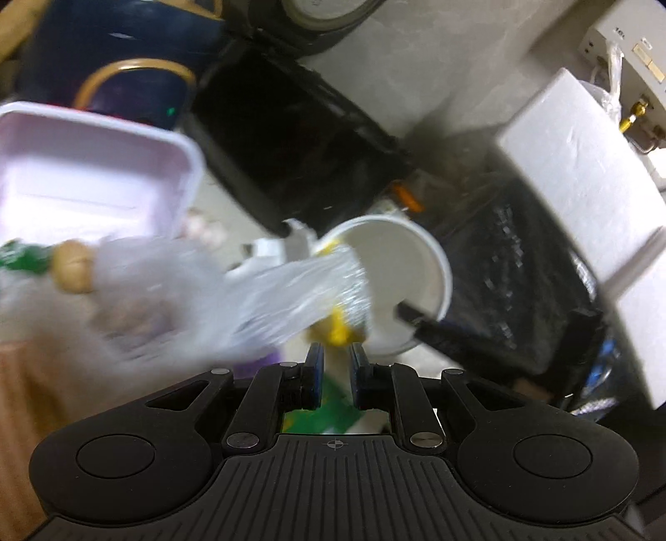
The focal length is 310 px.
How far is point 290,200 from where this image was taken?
0.341m

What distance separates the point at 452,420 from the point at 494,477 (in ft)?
0.114

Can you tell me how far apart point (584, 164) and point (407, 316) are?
0.349m

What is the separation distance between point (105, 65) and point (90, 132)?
2.15 inches

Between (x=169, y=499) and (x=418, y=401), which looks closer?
(x=169, y=499)

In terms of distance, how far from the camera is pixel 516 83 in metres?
0.471

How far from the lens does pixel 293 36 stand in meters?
0.422

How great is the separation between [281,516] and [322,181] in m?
0.325

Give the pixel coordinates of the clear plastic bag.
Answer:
[200, 300]

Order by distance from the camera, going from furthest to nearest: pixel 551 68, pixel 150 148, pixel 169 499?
pixel 551 68, pixel 150 148, pixel 169 499

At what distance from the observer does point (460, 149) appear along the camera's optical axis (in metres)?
0.565

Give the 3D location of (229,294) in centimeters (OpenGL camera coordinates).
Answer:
(-6.3, -1.2, -18.7)

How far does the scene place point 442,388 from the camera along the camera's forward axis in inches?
3.58

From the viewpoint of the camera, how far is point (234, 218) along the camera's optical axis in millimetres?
362

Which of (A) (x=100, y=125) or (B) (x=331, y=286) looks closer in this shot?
(A) (x=100, y=125)

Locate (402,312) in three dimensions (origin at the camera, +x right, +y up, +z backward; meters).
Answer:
(0.063, -0.034, -0.276)

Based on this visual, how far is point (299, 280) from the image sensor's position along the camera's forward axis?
22.3 cm

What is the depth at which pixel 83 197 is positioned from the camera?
20.5 cm
